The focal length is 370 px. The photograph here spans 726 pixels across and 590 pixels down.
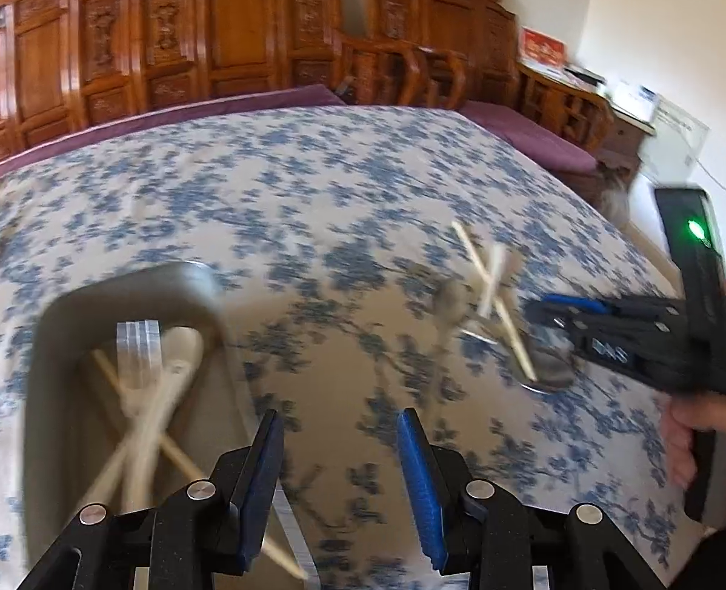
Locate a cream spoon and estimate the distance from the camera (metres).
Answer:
(161, 399), 0.168 metres

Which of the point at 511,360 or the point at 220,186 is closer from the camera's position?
the point at 511,360

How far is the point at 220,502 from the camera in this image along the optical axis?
2.74 inches

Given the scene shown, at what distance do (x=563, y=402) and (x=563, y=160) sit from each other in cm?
104.0

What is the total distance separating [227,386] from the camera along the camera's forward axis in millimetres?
212

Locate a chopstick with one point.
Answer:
[197,472]

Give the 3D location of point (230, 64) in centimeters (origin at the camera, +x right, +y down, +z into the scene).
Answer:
(-42.3, -77.9, 101.4)

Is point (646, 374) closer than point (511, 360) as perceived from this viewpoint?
Yes

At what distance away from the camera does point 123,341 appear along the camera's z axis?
0.601 ft

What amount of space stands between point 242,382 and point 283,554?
0.351 feet

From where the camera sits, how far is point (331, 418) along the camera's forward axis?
8.20 inches

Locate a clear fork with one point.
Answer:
[138,354]

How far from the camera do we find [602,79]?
4.550 feet

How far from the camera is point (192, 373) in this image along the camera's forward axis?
0.647 ft

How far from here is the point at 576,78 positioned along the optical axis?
136.8 centimetres

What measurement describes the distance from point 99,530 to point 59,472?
140 millimetres

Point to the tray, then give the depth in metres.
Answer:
[58, 351], 0.176 metres

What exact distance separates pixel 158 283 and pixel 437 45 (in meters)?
1.475

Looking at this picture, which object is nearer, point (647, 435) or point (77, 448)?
point (77, 448)

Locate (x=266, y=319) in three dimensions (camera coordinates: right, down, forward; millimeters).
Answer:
(-68, 17, 256)

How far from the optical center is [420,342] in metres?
0.258
